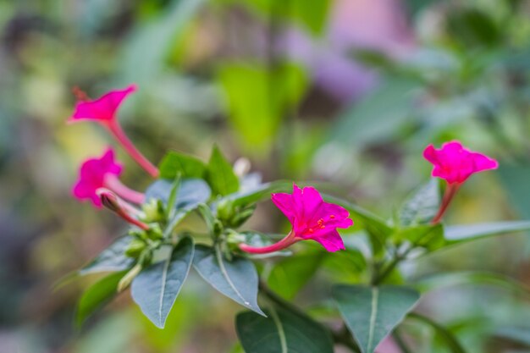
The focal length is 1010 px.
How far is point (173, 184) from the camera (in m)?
0.409
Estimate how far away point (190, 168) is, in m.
0.420
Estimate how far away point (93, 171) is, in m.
0.421
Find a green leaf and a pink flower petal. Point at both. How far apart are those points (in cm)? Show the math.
Green leaf: at (162, 283), depth ≈ 37.0 cm
Pink flower petal: at (456, 162), depth ≈ 39.1 cm
Offset in the image plane ≈ 12.0 cm
Depth offset = 39.1 - 37.0 = 2.1 cm
Distance = √(offset in the image plane² + depth offset²) = √(12.0² + 2.1²) = 12.2 cm
